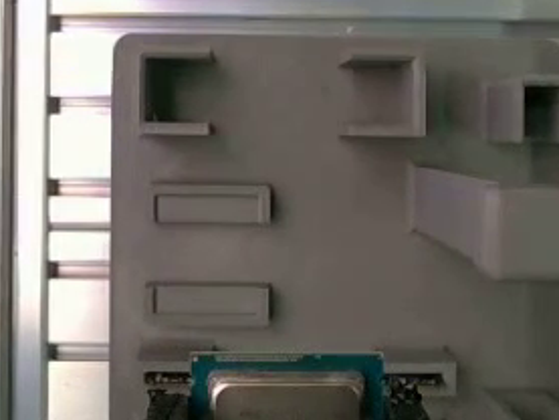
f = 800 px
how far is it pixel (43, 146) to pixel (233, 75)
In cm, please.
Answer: 9.8
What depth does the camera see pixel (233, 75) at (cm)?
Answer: 37.7
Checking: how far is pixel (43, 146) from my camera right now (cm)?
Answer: 38.2
